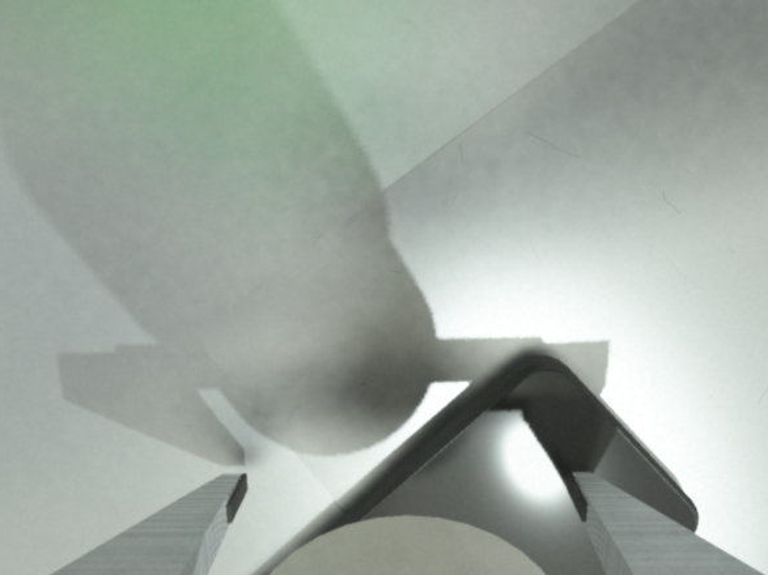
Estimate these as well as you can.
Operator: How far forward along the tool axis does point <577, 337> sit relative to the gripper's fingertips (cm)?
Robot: 1.0 cm.
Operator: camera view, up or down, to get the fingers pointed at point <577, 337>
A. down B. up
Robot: B.
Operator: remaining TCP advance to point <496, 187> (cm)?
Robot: 1.0 cm.
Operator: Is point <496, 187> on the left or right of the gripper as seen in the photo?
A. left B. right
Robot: B.
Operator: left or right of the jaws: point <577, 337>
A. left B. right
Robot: B.
